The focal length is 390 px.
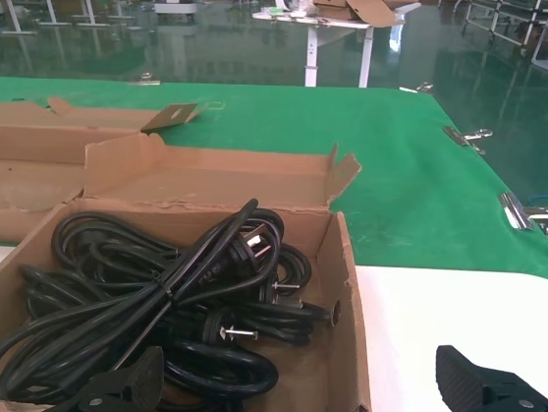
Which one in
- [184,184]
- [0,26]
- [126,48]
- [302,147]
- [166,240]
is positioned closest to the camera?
[166,240]

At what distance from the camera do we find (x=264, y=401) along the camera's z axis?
24.0cm

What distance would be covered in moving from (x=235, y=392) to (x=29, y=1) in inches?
234.12

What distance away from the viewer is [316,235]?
13.24 inches

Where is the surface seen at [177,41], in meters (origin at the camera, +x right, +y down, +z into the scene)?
(-1.046, -1.773, 4.131)

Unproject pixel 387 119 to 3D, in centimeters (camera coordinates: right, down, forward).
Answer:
(19.1, -14.5, 64.3)

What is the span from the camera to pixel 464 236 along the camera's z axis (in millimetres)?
381

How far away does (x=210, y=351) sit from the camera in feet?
0.76

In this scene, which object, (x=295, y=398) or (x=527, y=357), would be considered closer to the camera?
(x=295, y=398)

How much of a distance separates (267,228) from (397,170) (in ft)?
0.91

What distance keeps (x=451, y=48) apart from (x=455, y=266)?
14.645ft

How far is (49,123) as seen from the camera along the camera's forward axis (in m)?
0.54

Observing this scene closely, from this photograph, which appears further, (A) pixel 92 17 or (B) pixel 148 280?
(A) pixel 92 17

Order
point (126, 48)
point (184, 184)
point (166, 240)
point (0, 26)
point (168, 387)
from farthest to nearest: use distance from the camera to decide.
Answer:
point (0, 26), point (126, 48), point (184, 184), point (166, 240), point (168, 387)

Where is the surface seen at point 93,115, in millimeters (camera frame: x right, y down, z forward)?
(-316, -158, 671)

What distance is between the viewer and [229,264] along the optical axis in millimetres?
267

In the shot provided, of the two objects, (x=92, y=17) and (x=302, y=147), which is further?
(x=92, y=17)

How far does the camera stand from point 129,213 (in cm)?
34.5

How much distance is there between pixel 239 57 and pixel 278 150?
3390 mm

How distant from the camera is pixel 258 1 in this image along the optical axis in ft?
16.50

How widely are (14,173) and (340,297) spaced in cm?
46.6

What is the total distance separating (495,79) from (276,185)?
11.588ft

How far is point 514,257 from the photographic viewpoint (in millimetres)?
356
